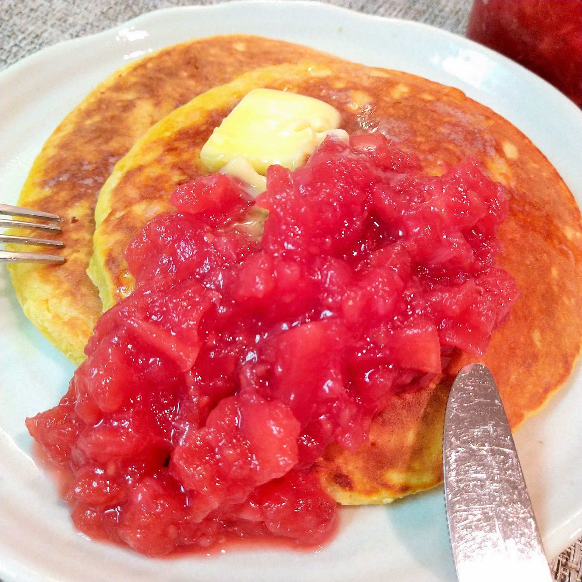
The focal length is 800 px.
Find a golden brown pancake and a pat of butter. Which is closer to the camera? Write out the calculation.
Golden brown pancake: at (97, 158), depth ~ 22.8 cm
Pat of butter: at (270, 131), depth ~ 20.7 cm
Comparison: 20.7 < 22.8
Answer: pat of butter
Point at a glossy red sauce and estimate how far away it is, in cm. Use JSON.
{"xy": [271, 344], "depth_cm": 16.6}
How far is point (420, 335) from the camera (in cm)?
16.6
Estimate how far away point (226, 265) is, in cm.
17.1
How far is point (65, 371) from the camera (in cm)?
19.8
